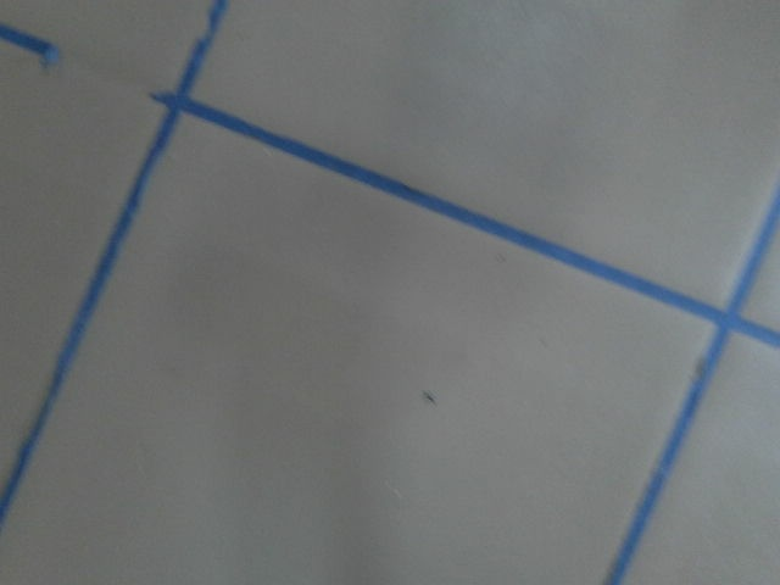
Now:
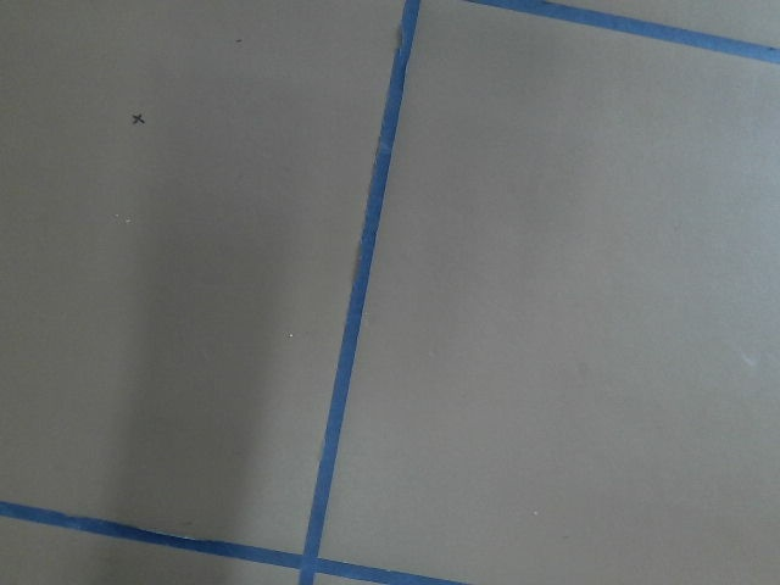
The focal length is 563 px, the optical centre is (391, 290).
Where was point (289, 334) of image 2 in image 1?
out of view
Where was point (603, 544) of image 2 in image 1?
out of view
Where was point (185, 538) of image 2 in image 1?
out of view
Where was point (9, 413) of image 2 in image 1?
out of view
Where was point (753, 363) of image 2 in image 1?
out of view
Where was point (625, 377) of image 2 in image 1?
out of view
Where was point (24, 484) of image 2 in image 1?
out of view
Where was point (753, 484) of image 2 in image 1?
out of view
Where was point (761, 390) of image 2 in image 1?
out of view
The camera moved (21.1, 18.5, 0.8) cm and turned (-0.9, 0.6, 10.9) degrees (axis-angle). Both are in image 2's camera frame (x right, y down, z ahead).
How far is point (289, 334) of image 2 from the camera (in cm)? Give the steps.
Match in image 1: out of view, so can't triangulate
Estimated depth ≈ 38.3 cm
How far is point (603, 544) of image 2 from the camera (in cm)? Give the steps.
Match in image 1: out of view, so can't triangulate
Estimated depth ≈ 39.0 cm
